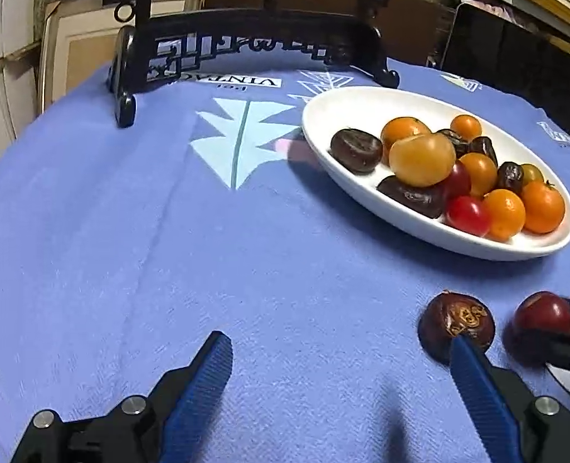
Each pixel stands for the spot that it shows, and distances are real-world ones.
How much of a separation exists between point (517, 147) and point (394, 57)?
96.8 cm

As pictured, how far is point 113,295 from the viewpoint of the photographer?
6.49 inches

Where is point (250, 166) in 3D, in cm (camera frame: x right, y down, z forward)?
(-2.7, -5.0, 26.2)

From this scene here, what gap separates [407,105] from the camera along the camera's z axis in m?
0.350

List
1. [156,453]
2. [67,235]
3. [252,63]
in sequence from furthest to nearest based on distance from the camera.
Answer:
[252,63]
[67,235]
[156,453]

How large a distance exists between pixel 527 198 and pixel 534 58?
48.22 inches

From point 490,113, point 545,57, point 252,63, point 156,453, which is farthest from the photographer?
point 545,57

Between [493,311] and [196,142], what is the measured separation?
0.261m

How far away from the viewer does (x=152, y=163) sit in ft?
0.841

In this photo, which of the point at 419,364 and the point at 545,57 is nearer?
the point at 419,364

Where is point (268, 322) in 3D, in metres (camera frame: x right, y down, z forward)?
(-0.009, 0.044, 0.165)

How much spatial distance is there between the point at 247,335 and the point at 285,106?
0.273 metres

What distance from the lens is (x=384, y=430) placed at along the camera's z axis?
0.414 feet

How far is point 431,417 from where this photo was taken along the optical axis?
131 mm

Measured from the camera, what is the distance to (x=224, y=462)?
0.367 feet

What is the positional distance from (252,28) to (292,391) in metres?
0.410

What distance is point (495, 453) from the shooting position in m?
0.061

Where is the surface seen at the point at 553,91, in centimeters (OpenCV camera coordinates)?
(107.2, -61.0, 100.4)

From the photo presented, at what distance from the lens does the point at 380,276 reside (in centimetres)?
19.2

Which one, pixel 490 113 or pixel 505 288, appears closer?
pixel 505 288

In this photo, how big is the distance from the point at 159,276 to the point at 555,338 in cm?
21.5

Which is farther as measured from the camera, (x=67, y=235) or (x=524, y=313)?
(x=67, y=235)

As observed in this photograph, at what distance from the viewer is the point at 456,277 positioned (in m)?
0.198
